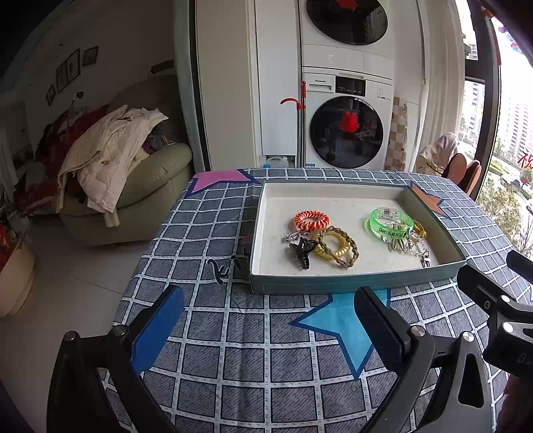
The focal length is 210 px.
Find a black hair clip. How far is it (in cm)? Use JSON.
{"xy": [306, 245], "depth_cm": 24.2}
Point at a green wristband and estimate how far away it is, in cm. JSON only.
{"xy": [382, 212], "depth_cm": 30.2}
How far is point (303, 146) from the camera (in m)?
1.110
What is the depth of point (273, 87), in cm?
103.3
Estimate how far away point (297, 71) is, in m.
0.953
